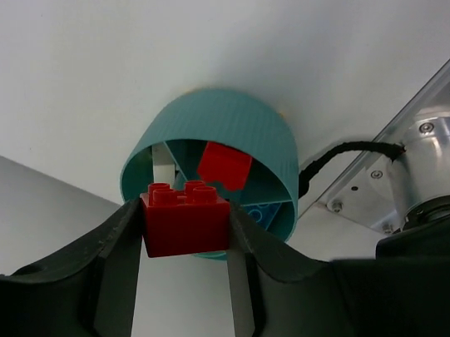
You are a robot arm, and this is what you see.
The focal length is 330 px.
Prompt: Does the red lego at pixel (x=185, y=221) sit sideways between the blue lego at pixel (x=264, y=214) and the image's right edge?
Response: No

Prompt: Suppose a light puff of air blows the blue lego at pixel (x=264, y=214) slightly toward the camera's left. Do the blue lego at pixel (x=264, y=214) and the red lego at pixel (x=185, y=221) end up closer together or further apart?
Response: Closer together

Prompt: If a background remover erased everything farther away than the nearer of the blue lego at pixel (x=264, y=214) and the red lego at pixel (x=185, y=221), would the blue lego at pixel (x=264, y=214) survive?
Response: No

